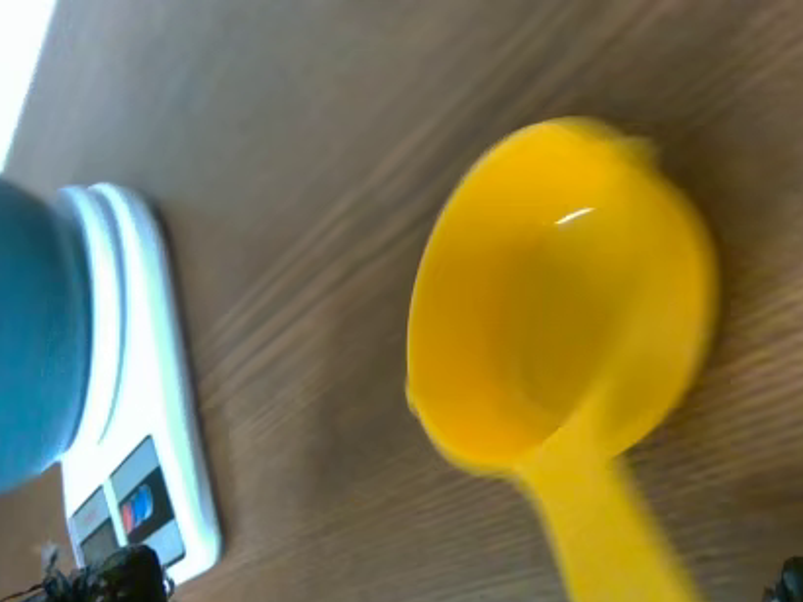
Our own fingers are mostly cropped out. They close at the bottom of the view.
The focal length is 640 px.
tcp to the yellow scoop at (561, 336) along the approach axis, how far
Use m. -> Around 0.063 meters
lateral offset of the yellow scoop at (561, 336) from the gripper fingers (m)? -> Right: 0.020 meters
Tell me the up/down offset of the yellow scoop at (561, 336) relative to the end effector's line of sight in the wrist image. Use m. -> Up: 0.014 meters
